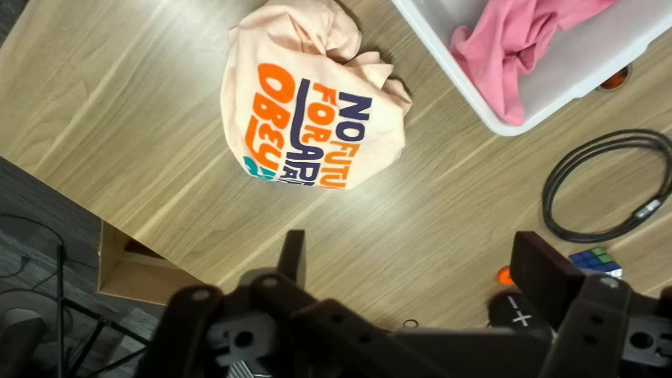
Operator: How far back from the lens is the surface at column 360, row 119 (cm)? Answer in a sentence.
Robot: Measured from the camera, the surface at column 360, row 119 is 48.8 cm away.
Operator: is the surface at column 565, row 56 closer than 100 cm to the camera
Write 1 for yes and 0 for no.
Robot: 1
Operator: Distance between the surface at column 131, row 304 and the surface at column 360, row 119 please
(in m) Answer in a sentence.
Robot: The surface at column 131, row 304 and the surface at column 360, row 119 sit about 1.794 m from each other.
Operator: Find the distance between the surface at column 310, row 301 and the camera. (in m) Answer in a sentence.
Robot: The depth of the surface at column 310, row 301 is 0.104 m.
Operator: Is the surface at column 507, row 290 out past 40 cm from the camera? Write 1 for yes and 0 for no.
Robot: 1
